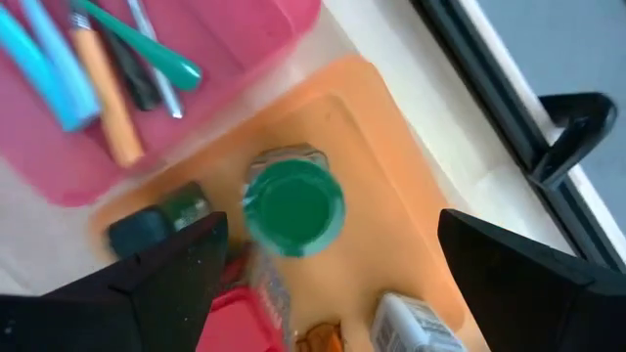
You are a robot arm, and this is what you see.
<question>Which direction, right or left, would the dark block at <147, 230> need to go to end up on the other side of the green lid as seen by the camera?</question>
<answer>right</answer>
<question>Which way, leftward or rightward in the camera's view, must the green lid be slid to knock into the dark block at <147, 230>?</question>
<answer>leftward</answer>
